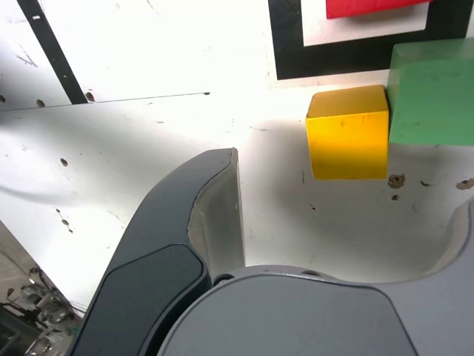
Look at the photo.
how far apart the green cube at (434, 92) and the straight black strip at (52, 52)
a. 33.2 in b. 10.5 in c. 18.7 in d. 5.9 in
b. 10.5 in
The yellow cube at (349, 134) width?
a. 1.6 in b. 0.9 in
a. 1.6 in
